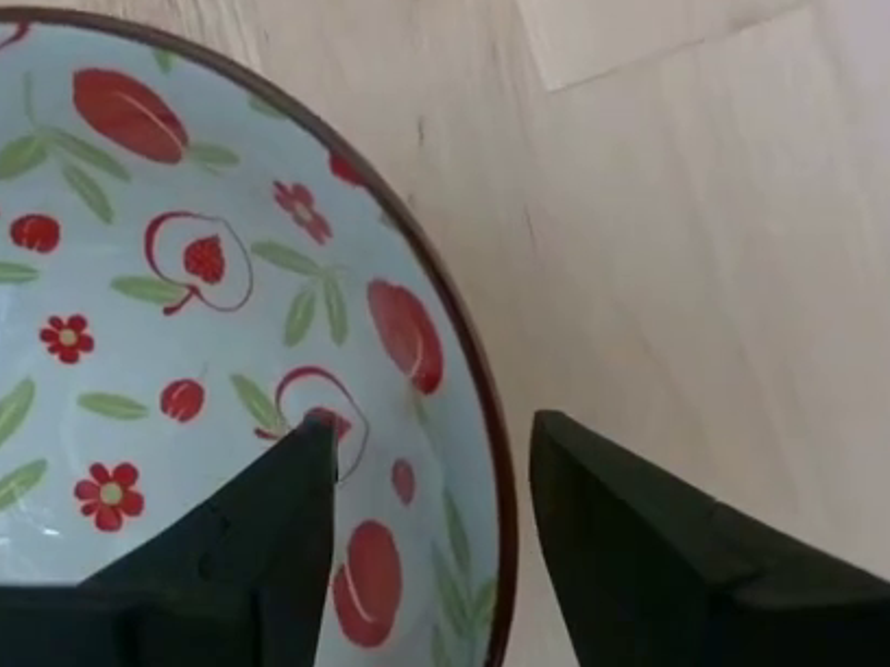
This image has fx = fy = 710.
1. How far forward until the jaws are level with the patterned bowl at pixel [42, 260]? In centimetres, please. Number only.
1.9
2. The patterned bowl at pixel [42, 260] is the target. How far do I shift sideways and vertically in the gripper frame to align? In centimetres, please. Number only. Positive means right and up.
[-6.4, 2.3]
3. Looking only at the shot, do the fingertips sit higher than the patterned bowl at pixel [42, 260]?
no
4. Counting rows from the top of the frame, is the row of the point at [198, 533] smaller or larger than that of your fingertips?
larger
